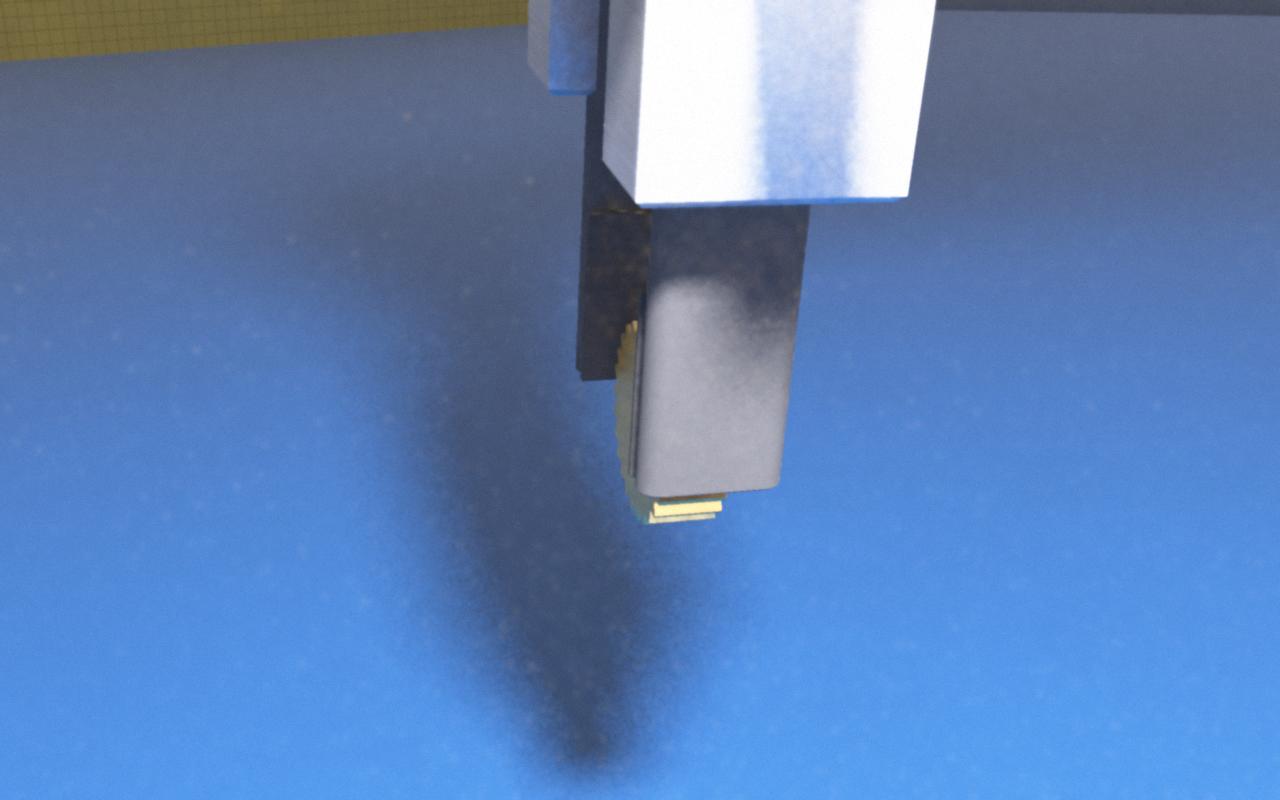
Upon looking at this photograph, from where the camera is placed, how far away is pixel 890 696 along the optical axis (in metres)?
0.354

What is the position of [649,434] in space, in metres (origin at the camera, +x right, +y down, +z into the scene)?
(0.001, 0.004, 0.180)

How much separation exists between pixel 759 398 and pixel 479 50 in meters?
2.560

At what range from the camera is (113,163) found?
1.307m

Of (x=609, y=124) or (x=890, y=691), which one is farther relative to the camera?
(x=890, y=691)

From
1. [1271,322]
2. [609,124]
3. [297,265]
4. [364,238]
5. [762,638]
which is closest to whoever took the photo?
[609,124]

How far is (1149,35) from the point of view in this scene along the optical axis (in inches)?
101.65

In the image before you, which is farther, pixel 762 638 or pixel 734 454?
pixel 762 638

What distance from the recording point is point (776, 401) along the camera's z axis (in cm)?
18.2

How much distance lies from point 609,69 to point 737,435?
50mm

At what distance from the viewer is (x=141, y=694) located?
0.364 m

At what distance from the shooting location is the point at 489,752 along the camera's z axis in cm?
33.4

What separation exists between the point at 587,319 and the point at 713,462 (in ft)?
0.124

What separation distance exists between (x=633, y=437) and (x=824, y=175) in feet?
0.152

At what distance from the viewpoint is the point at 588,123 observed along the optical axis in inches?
7.91

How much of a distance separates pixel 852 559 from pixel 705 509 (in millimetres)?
243

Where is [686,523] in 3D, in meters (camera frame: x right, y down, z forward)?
(0.015, 0.040, 0.463)

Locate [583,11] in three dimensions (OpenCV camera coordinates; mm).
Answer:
(-8, -53, 193)

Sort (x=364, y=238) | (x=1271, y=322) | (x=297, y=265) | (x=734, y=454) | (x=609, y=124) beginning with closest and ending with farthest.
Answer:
(x=609, y=124), (x=734, y=454), (x=1271, y=322), (x=297, y=265), (x=364, y=238)

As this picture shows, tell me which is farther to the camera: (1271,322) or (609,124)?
(1271,322)

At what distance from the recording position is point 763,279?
0.174 m

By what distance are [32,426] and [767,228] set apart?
0.483m

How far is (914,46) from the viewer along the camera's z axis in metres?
0.154
